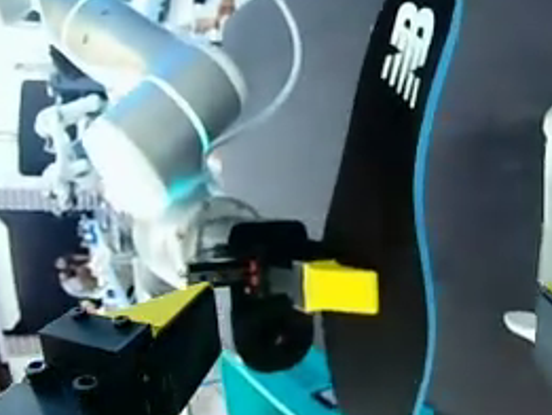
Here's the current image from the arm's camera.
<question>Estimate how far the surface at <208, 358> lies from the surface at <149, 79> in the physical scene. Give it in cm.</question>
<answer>37 centimetres</answer>
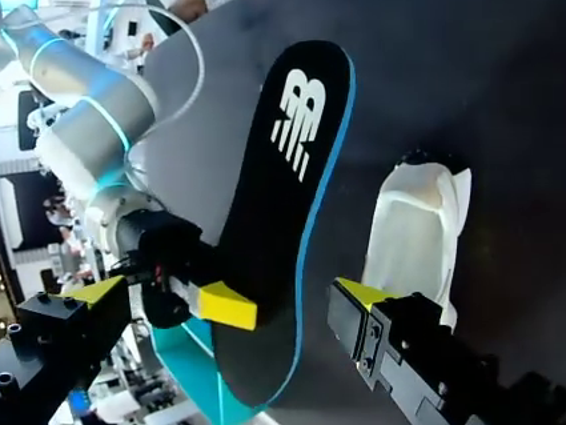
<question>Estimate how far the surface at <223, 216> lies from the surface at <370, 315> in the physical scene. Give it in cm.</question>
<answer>54 centimetres</answer>
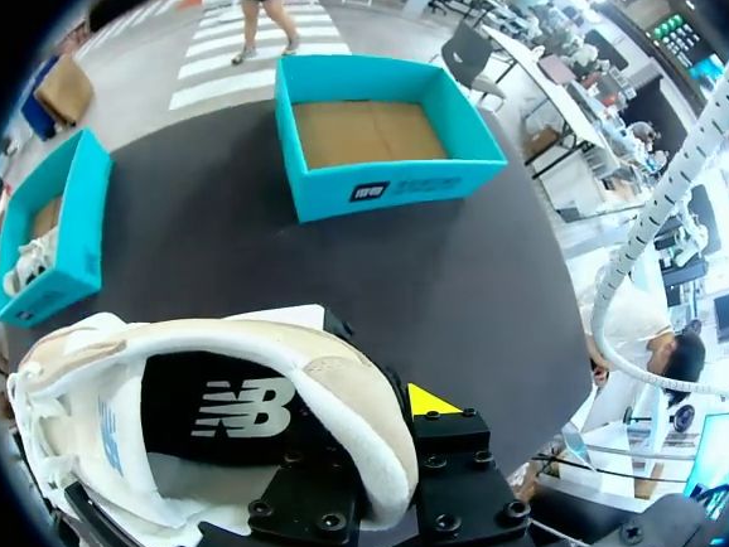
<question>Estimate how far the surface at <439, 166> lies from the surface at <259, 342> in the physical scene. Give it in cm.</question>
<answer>38 centimetres</answer>
